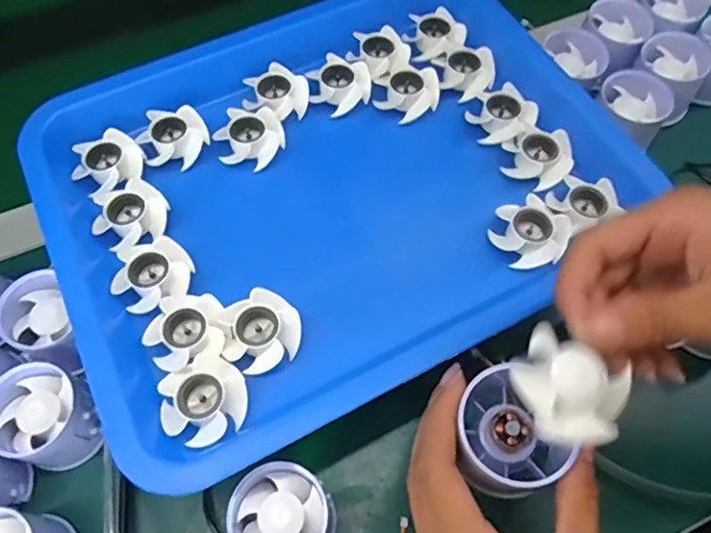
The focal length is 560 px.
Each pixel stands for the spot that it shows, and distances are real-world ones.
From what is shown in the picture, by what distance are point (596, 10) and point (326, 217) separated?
0.958 ft

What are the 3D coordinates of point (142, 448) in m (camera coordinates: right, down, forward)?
(-0.100, 0.085, 0.266)

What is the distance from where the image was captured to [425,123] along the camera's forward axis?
15.08 inches

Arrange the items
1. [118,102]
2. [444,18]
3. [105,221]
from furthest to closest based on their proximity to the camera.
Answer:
[444,18]
[118,102]
[105,221]

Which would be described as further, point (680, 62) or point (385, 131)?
point (680, 62)

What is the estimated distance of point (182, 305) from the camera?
0.308 meters

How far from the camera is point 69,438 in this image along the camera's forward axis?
321 millimetres

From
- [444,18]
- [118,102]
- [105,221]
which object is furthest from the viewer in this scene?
[444,18]

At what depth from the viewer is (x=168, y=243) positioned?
0.326m

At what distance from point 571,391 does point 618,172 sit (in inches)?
7.23

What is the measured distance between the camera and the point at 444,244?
358mm

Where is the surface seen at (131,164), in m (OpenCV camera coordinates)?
(-0.143, -0.066, 0.357)

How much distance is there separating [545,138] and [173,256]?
0.240m

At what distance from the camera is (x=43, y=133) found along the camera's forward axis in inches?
13.46

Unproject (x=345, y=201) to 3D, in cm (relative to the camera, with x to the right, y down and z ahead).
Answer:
(-0.7, -4.4, 37.6)

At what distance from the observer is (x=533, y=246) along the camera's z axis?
32.6 cm

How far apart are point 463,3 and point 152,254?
28.2cm

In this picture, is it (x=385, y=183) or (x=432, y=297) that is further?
(x=385, y=183)

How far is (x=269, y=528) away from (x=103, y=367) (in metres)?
0.120

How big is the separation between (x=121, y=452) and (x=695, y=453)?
39.2cm

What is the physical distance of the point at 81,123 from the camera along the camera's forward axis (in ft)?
1.167

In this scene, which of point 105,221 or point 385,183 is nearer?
point 105,221

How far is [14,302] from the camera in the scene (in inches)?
13.80
